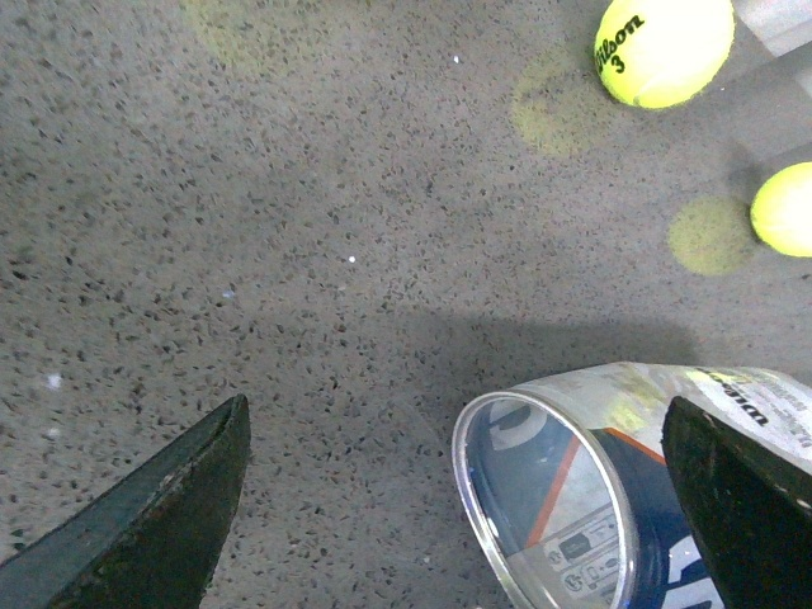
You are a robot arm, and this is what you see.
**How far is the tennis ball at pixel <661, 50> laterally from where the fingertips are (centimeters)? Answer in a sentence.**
The horizontal offset in the image from the tool tip to the tennis ball at pixel <661, 50> is 12.3 centimeters right.

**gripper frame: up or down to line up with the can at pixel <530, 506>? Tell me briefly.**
Move down.

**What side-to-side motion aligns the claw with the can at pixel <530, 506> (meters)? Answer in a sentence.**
The left-right offset of the can at pixel <530, 506> with respect to the end effector is 0.038 meters right.

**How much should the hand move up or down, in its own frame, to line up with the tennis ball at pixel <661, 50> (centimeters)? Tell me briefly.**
It's 5.7 centimeters up.

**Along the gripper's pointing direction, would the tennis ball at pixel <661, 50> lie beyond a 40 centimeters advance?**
no

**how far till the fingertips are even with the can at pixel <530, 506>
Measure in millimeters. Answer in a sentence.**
Depth-wise, along the approach, the can at pixel <530, 506> lies in front of the fingers by 50 millimeters.

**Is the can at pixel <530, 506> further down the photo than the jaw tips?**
Yes.

